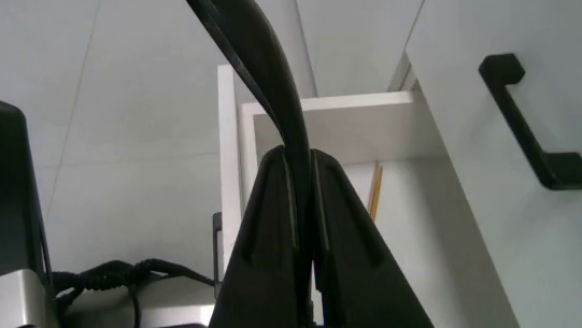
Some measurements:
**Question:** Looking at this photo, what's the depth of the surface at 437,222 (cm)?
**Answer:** 50.2 centimetres

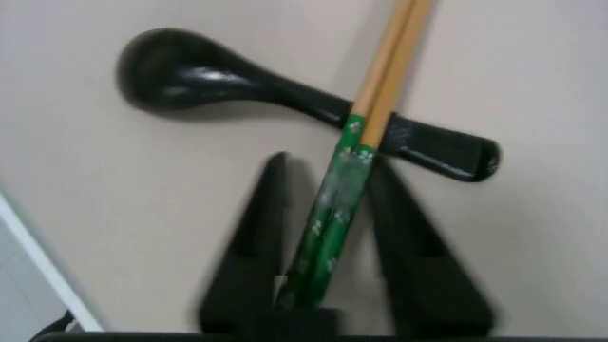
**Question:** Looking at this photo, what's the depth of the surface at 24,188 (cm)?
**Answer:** 15.8 centimetres

